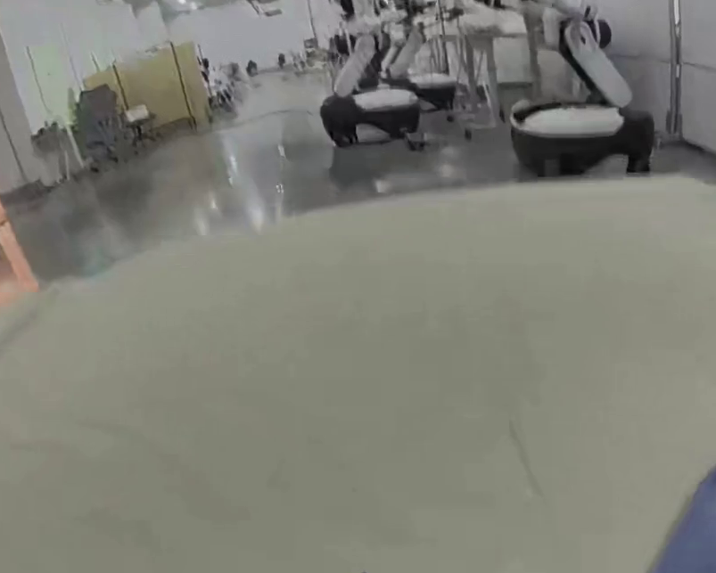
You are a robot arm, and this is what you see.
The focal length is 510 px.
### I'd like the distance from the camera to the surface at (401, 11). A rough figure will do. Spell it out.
three hundred thirty-seven centimetres

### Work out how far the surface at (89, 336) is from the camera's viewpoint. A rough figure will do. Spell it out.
sixty-seven centimetres

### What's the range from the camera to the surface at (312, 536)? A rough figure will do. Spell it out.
thirty-one centimetres

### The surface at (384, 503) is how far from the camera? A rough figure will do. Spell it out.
thirty-three centimetres

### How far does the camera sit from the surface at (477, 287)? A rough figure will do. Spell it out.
fifty-nine centimetres

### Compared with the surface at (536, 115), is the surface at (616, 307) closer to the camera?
yes

